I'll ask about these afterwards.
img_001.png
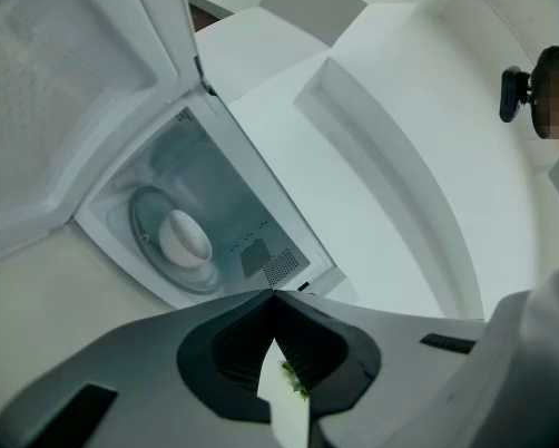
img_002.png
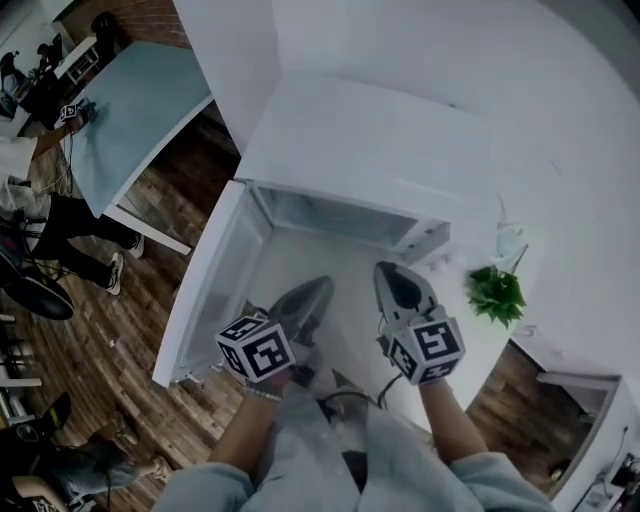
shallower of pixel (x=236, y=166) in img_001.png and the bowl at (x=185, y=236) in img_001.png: Pixel (x=236, y=166) in img_001.png
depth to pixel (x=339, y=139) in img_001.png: 21.6 inches
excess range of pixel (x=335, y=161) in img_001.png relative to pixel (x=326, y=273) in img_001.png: 10.6 inches
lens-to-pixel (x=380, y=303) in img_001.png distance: 23.7 inches
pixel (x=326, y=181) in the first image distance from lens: 21.8 inches
